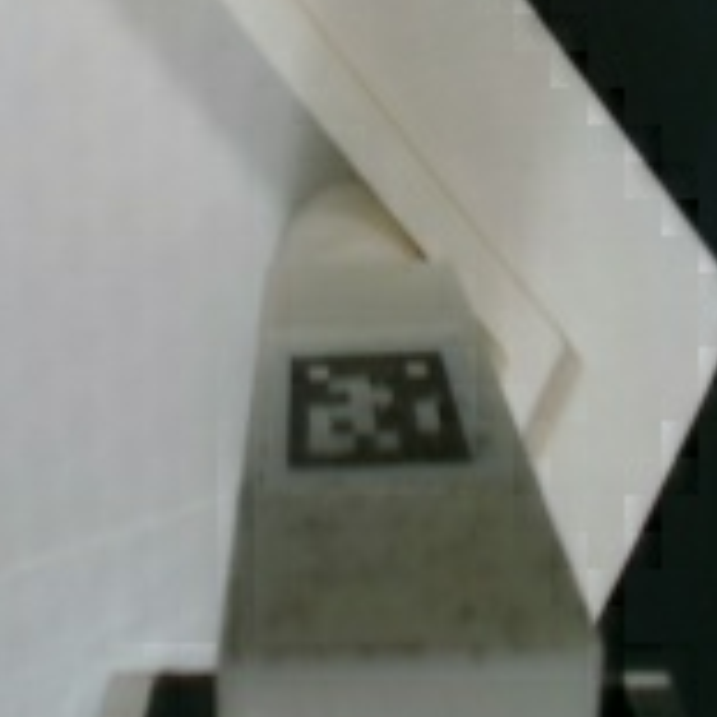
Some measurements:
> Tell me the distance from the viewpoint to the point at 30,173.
Around 137 millimeters.
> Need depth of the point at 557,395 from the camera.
Around 124 millimeters.
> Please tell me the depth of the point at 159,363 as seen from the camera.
Around 146 millimeters.
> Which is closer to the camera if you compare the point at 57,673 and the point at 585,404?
The point at 585,404.
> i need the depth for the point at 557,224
Around 119 millimeters.
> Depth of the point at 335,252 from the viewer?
Around 120 millimeters.
